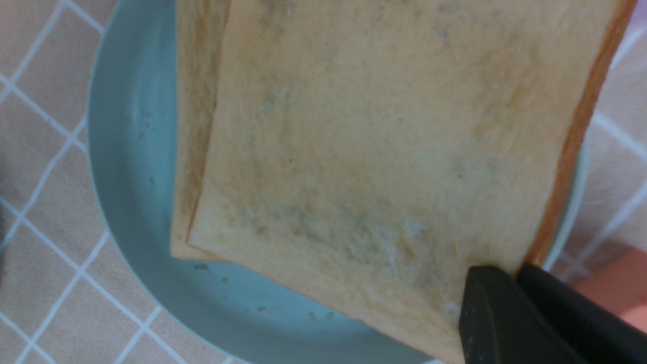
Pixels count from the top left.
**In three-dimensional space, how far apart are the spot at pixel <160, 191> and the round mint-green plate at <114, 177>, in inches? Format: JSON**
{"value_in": 0.8}

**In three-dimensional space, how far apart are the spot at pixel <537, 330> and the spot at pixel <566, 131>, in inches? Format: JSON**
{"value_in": 1.7}

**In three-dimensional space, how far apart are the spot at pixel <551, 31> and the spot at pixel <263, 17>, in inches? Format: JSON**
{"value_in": 2.7}

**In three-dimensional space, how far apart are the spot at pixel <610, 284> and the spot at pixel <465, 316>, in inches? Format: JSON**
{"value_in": 3.5}

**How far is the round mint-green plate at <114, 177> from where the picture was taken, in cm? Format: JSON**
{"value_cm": 19.8}

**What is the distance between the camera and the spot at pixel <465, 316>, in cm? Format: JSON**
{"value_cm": 11.5}

